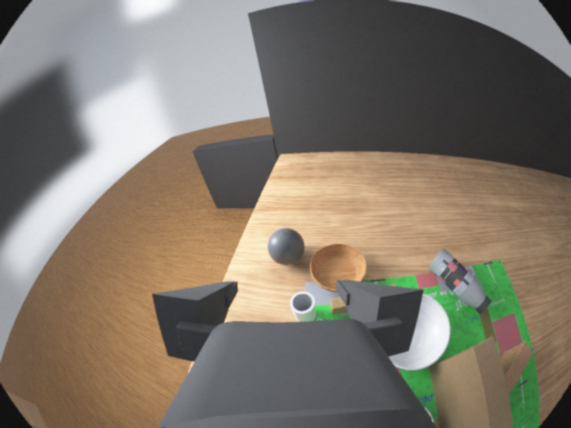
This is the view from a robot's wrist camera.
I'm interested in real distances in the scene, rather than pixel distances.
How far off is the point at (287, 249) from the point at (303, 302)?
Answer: 8.9 centimetres
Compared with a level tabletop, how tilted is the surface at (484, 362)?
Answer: 0°
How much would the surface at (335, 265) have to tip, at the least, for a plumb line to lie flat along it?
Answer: 90°
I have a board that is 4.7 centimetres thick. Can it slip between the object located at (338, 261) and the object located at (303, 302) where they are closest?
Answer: Nope
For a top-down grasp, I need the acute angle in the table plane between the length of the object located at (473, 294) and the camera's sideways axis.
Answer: 65°
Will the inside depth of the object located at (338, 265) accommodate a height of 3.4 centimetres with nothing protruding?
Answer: Nope
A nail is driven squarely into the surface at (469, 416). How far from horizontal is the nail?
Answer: 0°
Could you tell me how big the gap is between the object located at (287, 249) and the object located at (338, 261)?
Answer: 1.8 centimetres
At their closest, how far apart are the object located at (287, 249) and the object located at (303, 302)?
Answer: 7.1 centimetres
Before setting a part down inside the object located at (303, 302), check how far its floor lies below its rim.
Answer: 4.5 centimetres
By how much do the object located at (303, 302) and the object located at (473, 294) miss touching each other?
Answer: 20.8 centimetres
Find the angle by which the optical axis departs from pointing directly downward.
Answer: 50°
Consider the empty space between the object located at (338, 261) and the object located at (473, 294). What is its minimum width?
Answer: 11.7 centimetres
